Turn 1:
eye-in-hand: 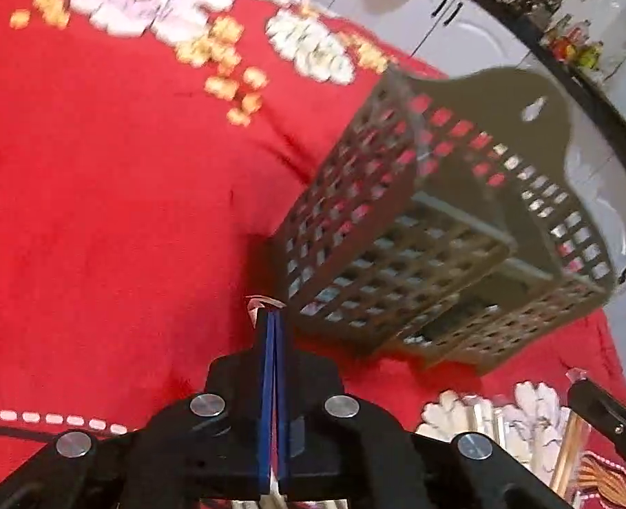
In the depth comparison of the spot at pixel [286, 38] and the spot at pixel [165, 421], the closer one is the spot at pixel [165, 421].
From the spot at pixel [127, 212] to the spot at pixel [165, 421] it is 0.149 metres.
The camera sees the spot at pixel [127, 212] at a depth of 0.196 metres.
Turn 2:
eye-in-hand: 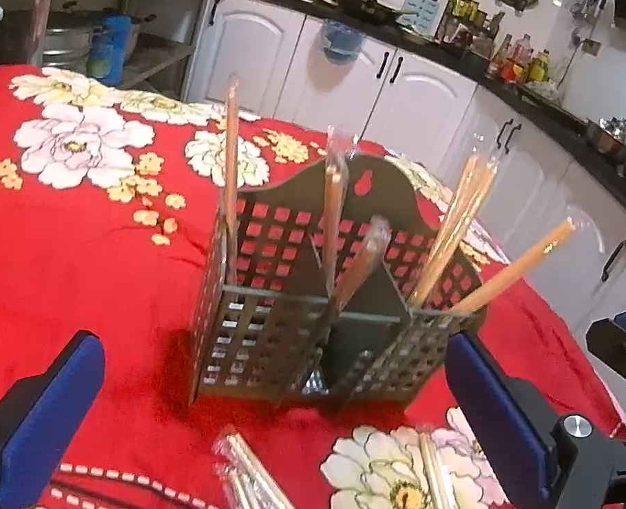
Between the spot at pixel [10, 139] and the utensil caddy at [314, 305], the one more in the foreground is the utensil caddy at [314, 305].
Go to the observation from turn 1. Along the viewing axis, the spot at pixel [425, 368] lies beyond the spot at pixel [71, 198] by 0.069 metres.
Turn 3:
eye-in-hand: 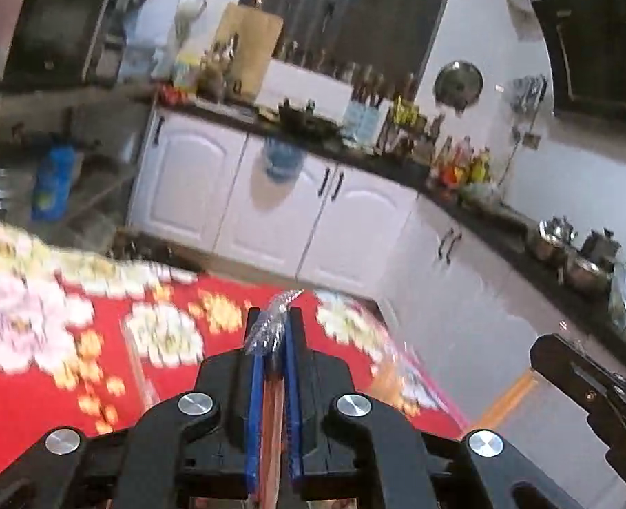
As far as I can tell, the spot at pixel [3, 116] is 0.562 metres from the camera.
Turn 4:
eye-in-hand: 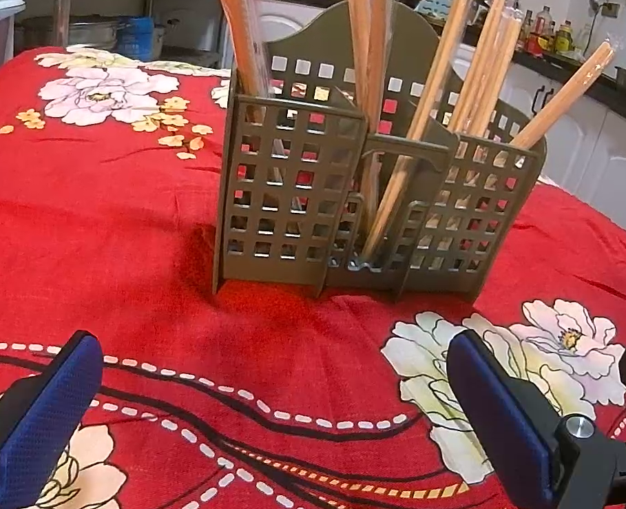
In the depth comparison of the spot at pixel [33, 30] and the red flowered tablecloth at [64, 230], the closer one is the red flowered tablecloth at [64, 230].
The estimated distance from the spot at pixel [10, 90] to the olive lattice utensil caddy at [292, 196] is 0.416 metres.
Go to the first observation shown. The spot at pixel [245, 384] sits 0.088 metres from the camera.
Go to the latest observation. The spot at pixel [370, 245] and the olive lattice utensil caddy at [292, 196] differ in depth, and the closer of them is the olive lattice utensil caddy at [292, 196].
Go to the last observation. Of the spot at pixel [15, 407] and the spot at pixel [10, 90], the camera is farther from the spot at pixel [10, 90].
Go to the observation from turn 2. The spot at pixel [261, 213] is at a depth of 0.267 metres.
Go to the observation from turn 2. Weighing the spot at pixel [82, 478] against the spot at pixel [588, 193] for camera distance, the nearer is the spot at pixel [82, 478].
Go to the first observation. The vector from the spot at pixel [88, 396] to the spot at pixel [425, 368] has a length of 0.189 metres.
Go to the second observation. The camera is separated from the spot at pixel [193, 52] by 1.574 metres.
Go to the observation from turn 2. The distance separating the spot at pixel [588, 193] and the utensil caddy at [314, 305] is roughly 1.058 metres.
